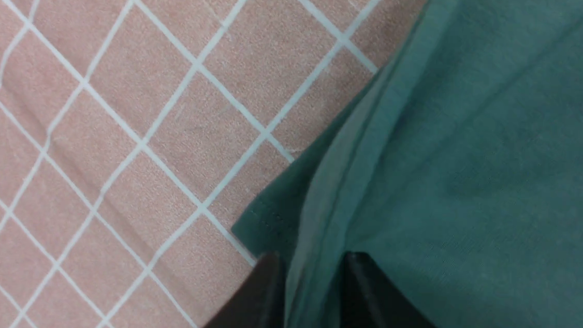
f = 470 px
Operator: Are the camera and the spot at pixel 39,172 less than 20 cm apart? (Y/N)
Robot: N
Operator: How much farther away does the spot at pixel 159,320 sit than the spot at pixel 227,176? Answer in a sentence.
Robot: With the spot at pixel 227,176 set to zero depth, the spot at pixel 159,320 sits at 3.4 cm.
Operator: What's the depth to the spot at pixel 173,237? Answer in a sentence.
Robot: As far as I can tell, the spot at pixel 173,237 is 21.0 cm from the camera.
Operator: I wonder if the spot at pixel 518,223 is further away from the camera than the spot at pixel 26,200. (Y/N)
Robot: N
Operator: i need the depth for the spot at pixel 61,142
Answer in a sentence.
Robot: The spot at pixel 61,142 is at a depth of 22.4 cm.
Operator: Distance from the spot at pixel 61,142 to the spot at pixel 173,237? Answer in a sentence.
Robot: Taking depth into account, the spot at pixel 173,237 and the spot at pixel 61,142 are 7.1 cm apart.
